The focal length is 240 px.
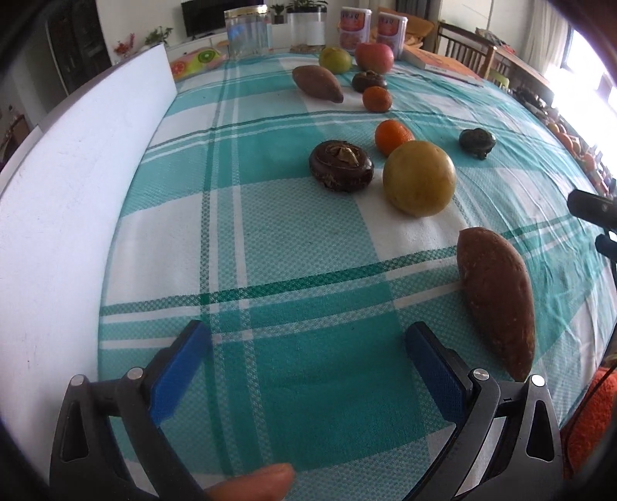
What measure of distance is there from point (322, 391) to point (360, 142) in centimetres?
18.4

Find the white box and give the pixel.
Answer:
[77,185]

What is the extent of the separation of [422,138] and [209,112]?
23.3 centimetres

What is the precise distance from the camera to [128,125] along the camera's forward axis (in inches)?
6.02

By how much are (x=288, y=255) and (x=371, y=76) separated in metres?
0.26

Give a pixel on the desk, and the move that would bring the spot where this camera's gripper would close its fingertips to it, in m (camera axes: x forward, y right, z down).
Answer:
[270, 239], offset (0.006, -0.020, -0.044)

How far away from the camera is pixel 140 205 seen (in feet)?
0.50

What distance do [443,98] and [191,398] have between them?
1.481 feet

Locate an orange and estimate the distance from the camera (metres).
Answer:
[393, 136], 0.157 metres

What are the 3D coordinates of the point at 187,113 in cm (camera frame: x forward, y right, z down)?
(23.0, -14.6, -17.6)

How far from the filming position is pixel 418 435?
0.267ft

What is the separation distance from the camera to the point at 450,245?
0.440ft

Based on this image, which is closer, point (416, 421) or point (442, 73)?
point (416, 421)

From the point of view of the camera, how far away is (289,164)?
0.17 m

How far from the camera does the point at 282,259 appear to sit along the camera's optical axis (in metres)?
0.13

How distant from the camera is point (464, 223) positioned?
141mm

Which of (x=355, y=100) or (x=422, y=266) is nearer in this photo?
(x=422, y=266)

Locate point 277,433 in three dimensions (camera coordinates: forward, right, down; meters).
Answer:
(0.086, -0.013, 0.082)

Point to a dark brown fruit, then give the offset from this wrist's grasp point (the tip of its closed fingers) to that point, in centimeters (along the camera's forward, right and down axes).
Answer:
(341,166), offset (1.2, 2.3, -9.1)

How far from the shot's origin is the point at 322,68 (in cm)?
21.2

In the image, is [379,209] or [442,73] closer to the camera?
[379,209]
